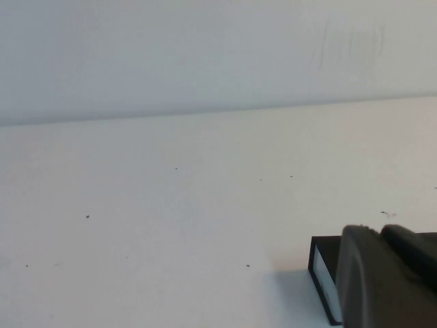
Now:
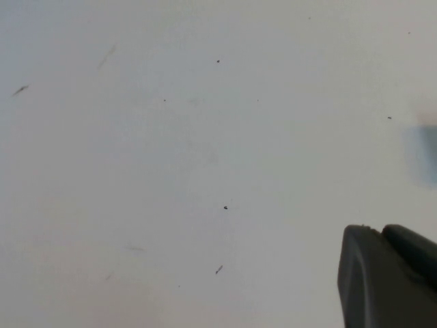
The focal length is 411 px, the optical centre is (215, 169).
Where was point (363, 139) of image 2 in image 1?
[229, 295]
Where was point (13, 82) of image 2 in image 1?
out of view
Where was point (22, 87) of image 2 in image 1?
out of view
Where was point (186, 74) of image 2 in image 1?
[56, 240]
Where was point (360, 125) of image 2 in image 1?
[226, 281]
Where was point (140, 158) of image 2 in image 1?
out of view
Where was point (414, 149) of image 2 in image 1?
[273, 302]
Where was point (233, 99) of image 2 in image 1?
[105, 264]
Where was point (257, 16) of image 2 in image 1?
[130, 175]
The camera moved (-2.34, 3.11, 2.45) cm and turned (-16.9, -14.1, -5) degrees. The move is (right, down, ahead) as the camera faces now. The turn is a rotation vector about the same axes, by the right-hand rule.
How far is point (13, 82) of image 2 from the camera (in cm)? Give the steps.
Same point in image 1: out of view, so can't triangulate
Depth by eye ≈ 44.7 cm
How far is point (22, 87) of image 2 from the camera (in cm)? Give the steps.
Same point in image 1: out of view, so can't triangulate
Depth by eye ≈ 43.8 cm
